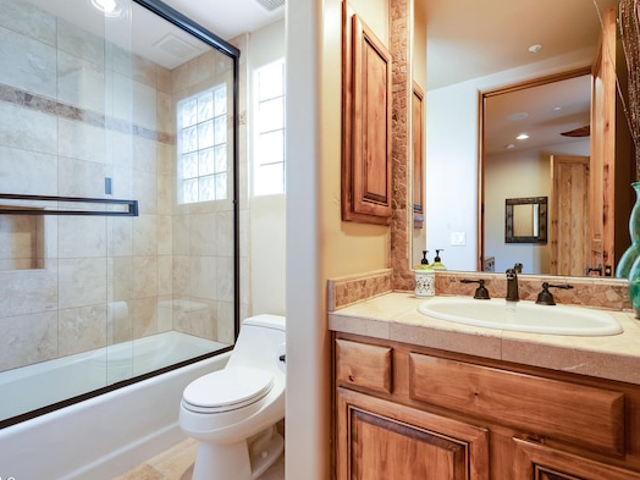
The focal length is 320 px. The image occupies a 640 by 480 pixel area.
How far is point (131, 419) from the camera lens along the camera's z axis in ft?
5.52

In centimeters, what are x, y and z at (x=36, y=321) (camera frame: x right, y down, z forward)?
(-177, 51, 198)

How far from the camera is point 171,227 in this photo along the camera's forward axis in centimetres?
266

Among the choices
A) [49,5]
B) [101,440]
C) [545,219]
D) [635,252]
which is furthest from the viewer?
[49,5]

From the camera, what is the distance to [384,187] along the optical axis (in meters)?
1.36

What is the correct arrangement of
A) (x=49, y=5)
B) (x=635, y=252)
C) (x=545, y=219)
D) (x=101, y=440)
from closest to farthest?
(x=635, y=252) → (x=545, y=219) → (x=101, y=440) → (x=49, y=5)

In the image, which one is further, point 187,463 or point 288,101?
point 187,463

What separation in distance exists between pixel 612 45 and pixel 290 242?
1.33 meters

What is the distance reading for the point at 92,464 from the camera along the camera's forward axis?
4.92ft

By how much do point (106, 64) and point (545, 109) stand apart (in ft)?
8.94

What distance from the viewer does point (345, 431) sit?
1.04 meters

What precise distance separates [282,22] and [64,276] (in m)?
2.22

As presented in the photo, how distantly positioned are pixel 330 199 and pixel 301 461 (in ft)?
2.94

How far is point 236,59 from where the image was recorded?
7.64 feet

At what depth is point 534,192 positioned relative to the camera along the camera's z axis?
129 centimetres

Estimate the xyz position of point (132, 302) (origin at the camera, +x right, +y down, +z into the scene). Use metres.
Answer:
(-1.42, 0.47, 2.40)

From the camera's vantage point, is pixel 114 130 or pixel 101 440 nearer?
pixel 101 440

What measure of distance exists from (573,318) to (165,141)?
285cm

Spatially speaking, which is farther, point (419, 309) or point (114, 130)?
point (114, 130)

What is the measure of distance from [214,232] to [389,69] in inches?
65.0

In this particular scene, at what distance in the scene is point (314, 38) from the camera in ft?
3.37

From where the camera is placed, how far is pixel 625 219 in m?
1.09

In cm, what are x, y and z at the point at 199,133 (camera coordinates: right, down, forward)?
(-96, -85, 257)
